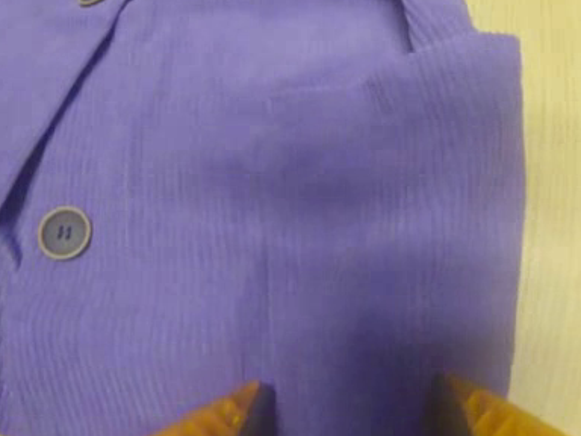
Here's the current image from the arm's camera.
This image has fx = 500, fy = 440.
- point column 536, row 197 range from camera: 6 in
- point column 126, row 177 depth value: 7 in
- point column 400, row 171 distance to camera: 6 in
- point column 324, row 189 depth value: 6 in
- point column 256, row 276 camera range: 6 in
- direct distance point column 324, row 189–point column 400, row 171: 1 in
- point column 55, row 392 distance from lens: 6 in
